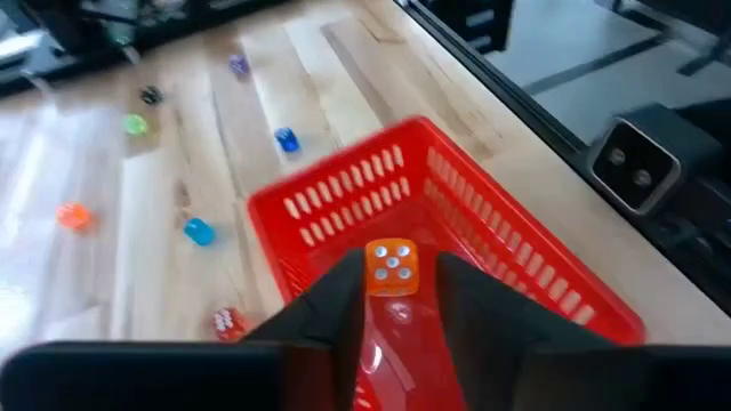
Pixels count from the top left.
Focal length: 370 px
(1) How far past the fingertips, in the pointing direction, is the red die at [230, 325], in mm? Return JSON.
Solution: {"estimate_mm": 75}
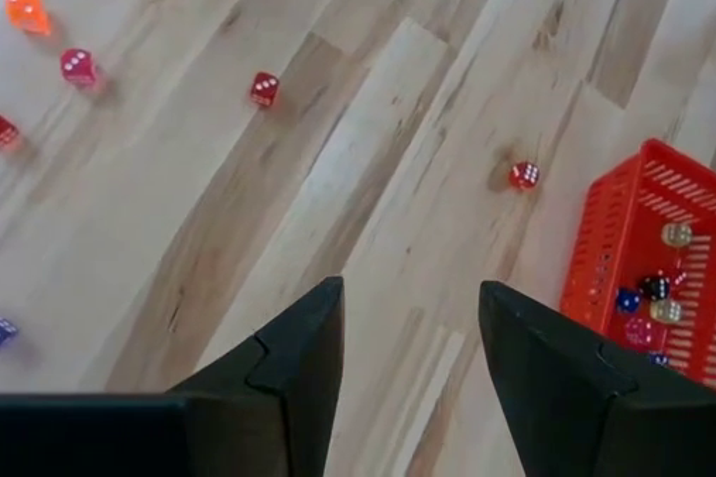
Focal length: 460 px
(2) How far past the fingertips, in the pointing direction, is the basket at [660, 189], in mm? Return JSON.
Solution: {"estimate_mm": 200}
